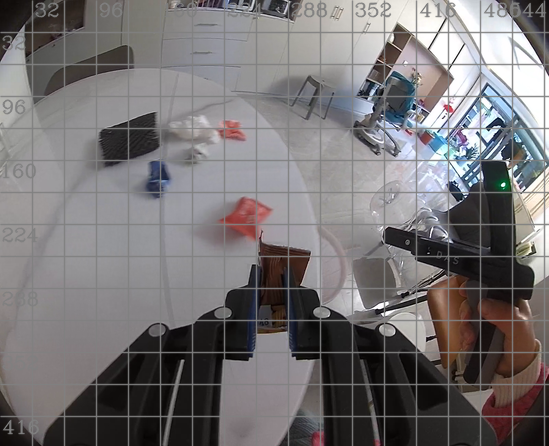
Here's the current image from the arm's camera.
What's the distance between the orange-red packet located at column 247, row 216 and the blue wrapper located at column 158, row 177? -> approximately 14.8 cm
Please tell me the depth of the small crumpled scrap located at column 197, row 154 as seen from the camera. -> approximately 32.0 cm
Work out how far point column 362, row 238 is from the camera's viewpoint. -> approximately 137.7 cm
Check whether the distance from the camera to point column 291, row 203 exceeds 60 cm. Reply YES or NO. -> NO
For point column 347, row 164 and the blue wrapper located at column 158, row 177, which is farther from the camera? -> point column 347, row 164
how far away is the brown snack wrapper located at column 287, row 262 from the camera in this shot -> approximately 12.9 cm
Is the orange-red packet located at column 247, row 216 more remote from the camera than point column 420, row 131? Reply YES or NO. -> NO
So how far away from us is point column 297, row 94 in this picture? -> approximately 212.0 cm
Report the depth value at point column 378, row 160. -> approximately 203.8 cm
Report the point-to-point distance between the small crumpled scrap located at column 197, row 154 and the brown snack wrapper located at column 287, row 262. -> approximately 26.9 cm
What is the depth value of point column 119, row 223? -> approximately 24.5 cm
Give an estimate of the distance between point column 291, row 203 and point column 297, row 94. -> approximately 232.7 cm
